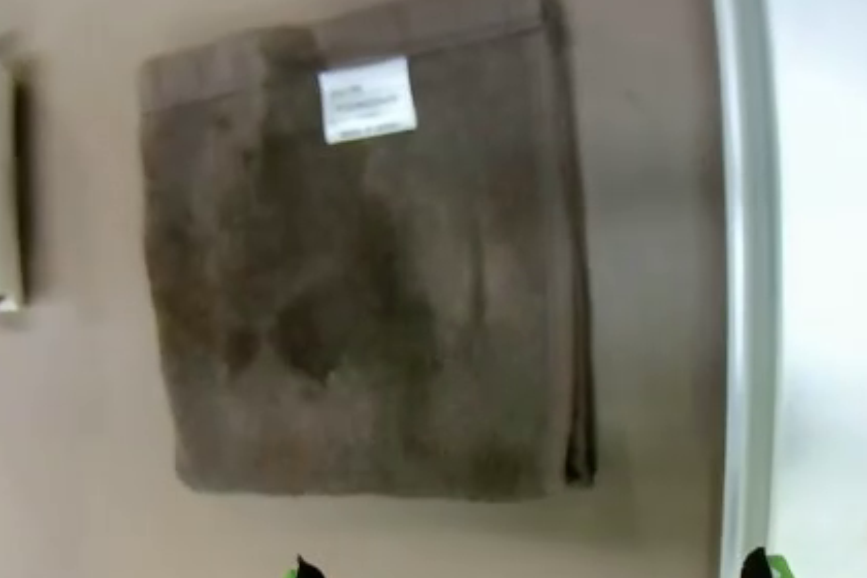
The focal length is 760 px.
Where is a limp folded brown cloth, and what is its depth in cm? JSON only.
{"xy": [372, 259], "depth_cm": 24.1}
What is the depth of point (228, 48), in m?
0.234
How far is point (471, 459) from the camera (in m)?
0.240
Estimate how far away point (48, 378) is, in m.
0.297
